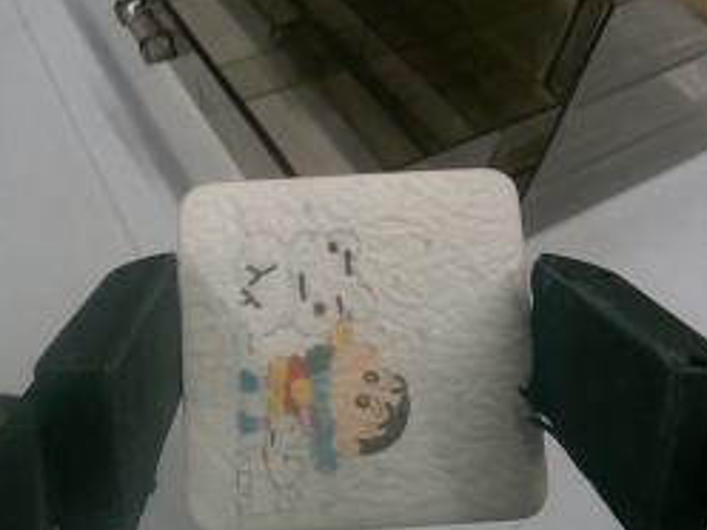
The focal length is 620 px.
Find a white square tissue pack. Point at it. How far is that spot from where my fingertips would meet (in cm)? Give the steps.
Where the fingertips would meet: pixel (350, 300), depth ≈ 11.2 cm
White square tissue pack: pixel (354, 289), depth ≈ 8.7 cm
Forward = object depth - fingertip depth = 8.7 - 11.2 = -2.5 cm
Right of the fingertips ≈ -0.1 cm
Down from the fingertips ≈ -0.3 cm
Straight-line distance = √(forward² + right² + down²) = √((-2.5)² + (-0.1)² + (-0.3)²) = 2.5 cm
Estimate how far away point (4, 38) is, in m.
0.298
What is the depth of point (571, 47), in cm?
15.6
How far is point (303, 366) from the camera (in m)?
0.085
